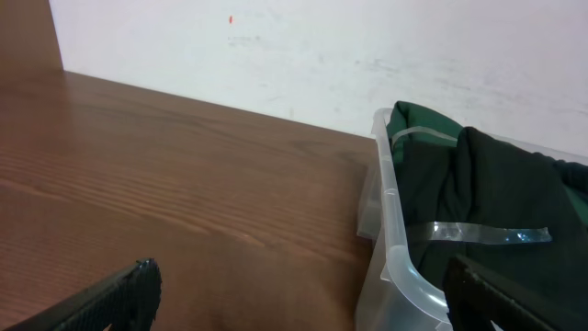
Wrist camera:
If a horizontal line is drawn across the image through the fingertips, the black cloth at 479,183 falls above it.
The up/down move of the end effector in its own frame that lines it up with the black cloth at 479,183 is 3.2 centimetres down.
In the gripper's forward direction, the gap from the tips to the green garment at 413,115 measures 24.6 centimetres.
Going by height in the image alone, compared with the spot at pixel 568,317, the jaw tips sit higher.
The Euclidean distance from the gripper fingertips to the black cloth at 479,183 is 17.8 centimetres.
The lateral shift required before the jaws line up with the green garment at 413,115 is 12.9 centimetres to the right.
